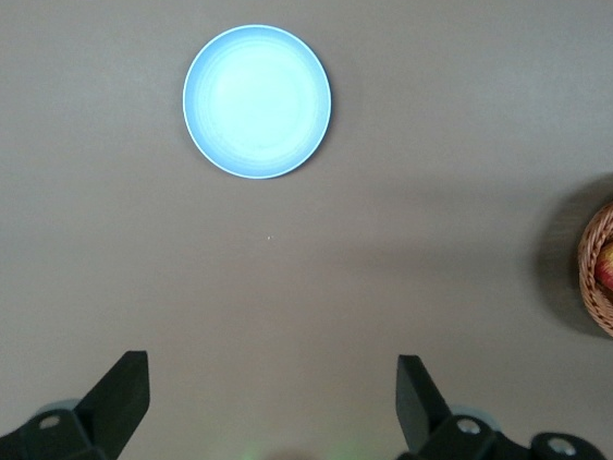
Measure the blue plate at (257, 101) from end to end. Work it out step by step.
Real size: about 20.1 cm
Edge pixels: (203, 48), (311, 156)
Apparent size = sqrt((311 - 203)^2 + (156 - 48)^2) = 153 px
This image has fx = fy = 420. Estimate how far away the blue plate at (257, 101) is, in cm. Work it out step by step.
Distance = focal length * real size / apparent size = 420 * 20.1 / 153 = 55.2 cm
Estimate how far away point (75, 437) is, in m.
0.10
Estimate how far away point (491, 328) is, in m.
0.64
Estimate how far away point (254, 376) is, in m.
0.67
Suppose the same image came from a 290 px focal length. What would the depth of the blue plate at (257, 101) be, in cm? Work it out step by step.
Distance = focal length * real size / apparent size = 290 * 20.1 / 153 = 38.1 cm
